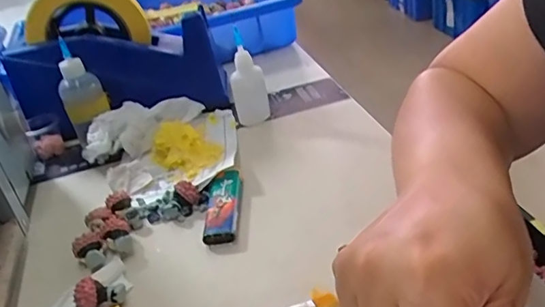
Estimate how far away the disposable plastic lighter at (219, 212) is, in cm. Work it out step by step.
Edges: (228, 170), (218, 244)
True span ≈ 5.5 cm
Apparent span = √((228 − 218)² + (244 − 170)²) = 75 px
Focal length ≈ 510 px
Distance = focal length × true span ÷ apparent span = 510 × 5.5 ÷ 75 = 37.4 cm
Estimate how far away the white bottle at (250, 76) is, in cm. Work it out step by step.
Edges: (234, 26), (256, 124)
True span ≈ 9.2 cm
Apparent span = √((256 − 234)² + (124 − 26)²) = 100 px
Distance = focal length × true span ÷ apparent span = 510 × 9.2 ÷ 100 = 46.9 cm
